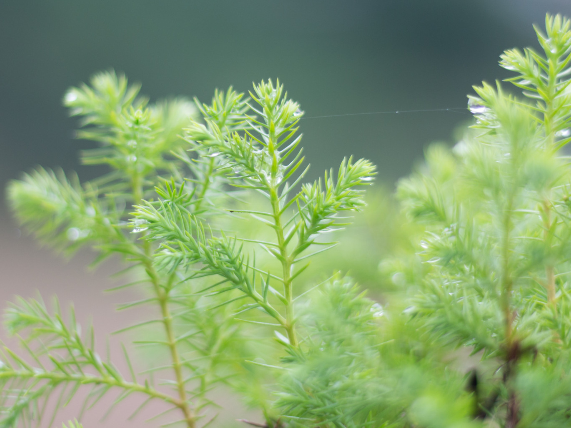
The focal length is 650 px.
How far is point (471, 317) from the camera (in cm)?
11.7
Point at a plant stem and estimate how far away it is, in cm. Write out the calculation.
Location: (282, 241)
Edges: (270, 121), (294, 346)
Size in the image = sqrt((294 - 270)^2 + (346 - 121)^2) = 226 px
Actual size: about 4.4 cm
Distance from the camera = focal length * actual size / size in the image = 650 * 4.4 / 226 = 12.7 cm
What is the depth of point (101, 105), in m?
0.16
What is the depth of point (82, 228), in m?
0.16
